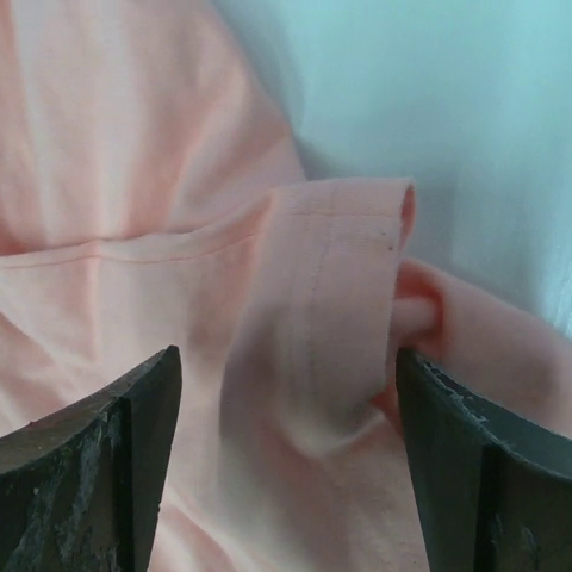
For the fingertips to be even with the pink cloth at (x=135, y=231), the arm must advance 1.7 inches.
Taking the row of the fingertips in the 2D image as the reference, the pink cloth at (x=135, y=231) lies above it.
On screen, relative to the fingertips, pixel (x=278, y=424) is lower.
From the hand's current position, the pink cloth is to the left.
